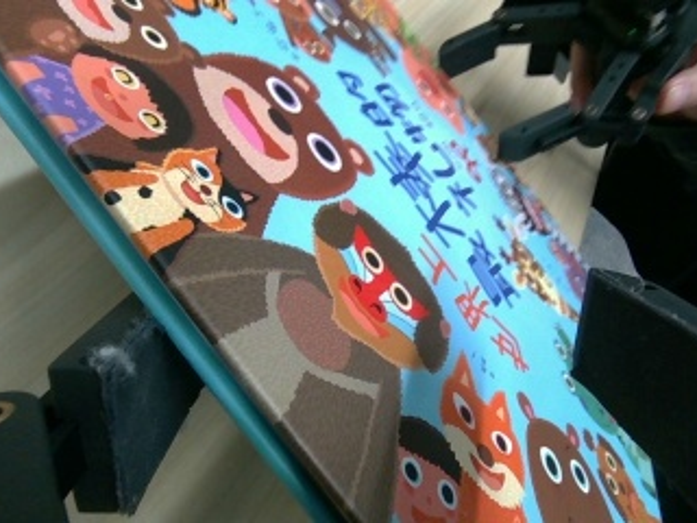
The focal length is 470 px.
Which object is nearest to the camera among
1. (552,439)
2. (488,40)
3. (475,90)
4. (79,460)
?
(79,460)

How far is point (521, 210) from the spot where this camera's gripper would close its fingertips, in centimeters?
16.4

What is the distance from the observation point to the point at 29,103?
0.064m

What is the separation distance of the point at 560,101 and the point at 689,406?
421 millimetres

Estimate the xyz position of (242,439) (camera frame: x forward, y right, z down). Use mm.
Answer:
(167, -37, 63)

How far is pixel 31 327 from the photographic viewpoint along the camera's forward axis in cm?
14.6

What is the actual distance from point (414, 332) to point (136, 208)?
0.205ft

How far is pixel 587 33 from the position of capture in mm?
273

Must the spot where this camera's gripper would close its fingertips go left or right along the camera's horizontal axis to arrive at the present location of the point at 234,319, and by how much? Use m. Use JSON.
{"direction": "left", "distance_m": 0.027}

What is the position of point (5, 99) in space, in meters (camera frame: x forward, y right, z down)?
(0.065, -0.047, -0.022)

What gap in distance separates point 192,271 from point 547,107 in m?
0.418

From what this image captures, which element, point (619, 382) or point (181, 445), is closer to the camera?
point (619, 382)

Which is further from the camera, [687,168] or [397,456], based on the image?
[687,168]

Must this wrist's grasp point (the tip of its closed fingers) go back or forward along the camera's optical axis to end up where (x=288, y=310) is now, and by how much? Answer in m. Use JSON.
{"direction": "back", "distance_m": 0.036}

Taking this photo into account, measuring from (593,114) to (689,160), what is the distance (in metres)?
0.162

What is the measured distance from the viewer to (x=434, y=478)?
8.4cm

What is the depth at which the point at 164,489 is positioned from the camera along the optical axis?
0.487 ft

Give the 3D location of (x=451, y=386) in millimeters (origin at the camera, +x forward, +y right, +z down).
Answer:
(104, 23, 28)

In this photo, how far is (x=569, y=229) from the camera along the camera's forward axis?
0.352 metres

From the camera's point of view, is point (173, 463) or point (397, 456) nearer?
point (397, 456)

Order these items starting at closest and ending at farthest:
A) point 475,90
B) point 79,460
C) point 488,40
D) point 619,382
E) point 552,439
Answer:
point 79,460
point 619,382
point 552,439
point 488,40
point 475,90

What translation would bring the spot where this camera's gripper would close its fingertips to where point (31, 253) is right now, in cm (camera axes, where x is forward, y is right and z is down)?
(4.1, -11.4, -1.0)

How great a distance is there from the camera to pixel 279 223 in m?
0.088

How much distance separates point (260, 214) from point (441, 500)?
0.060 metres

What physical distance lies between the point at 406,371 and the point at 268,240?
0.037m

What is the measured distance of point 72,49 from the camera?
0.074m

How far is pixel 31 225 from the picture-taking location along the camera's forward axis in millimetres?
157
